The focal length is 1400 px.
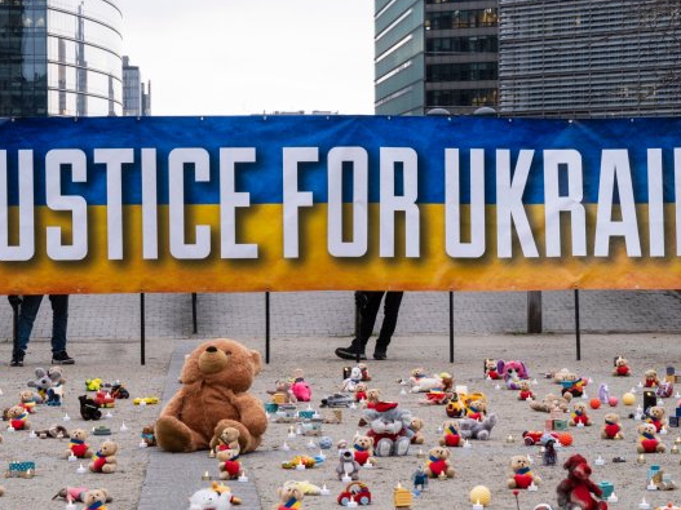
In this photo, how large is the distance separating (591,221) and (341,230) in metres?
2.73

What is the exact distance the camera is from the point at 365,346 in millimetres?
15858

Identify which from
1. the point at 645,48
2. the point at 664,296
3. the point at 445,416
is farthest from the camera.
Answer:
the point at 645,48

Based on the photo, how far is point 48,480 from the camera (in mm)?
8435

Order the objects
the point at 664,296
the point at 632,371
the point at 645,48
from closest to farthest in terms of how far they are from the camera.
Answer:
the point at 632,371, the point at 664,296, the point at 645,48

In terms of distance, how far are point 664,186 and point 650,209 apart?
306 mm

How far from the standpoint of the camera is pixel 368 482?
8.33 metres

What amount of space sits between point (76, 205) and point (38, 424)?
4.38 m

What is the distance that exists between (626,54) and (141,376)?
65.4 ft

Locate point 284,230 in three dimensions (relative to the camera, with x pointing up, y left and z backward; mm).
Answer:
(264, 597, -15048)

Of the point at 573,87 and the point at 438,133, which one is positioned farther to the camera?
the point at 573,87

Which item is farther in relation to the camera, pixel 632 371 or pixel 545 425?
pixel 632 371

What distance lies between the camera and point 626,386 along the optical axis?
1332 centimetres

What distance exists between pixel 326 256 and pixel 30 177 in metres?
3.25

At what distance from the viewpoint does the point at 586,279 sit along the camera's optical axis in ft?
50.3

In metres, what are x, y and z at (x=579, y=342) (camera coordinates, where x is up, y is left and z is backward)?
(-1.01, -2.74, -16.05)

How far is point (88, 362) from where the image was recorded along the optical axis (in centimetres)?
1565

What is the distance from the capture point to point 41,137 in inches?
587

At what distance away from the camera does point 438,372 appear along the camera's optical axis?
47.4 feet

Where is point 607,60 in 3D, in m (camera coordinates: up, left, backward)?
(4.42, -6.05, -31.79)

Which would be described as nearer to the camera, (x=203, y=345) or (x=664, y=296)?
(x=203, y=345)

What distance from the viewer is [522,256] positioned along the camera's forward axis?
15.3m

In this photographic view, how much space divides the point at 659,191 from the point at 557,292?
6.66m
